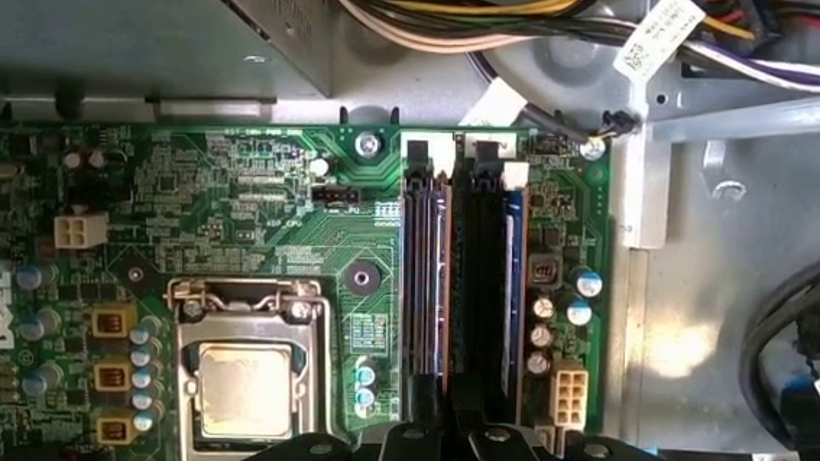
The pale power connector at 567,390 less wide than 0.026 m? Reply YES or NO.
YES

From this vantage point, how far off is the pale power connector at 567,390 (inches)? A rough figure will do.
approx. 7 in

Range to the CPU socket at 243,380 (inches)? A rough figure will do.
approx. 7 in

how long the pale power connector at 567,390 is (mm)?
approx. 20 mm

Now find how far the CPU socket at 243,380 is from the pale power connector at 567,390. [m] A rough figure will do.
approx. 0.11 m

